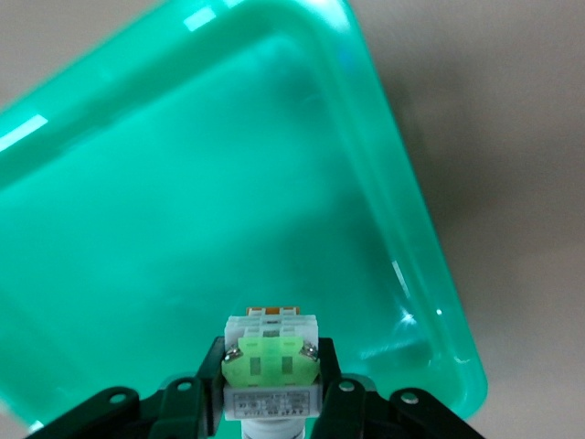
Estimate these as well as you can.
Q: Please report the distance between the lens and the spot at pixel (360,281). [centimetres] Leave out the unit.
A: 21.2
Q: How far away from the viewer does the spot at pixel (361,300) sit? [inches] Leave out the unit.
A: 8.6
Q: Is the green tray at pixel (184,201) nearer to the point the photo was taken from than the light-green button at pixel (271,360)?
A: nope
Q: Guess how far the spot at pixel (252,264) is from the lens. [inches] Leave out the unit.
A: 8.5
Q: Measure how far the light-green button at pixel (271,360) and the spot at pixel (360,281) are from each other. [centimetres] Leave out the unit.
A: 9.2
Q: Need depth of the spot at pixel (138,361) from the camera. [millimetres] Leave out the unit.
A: 274
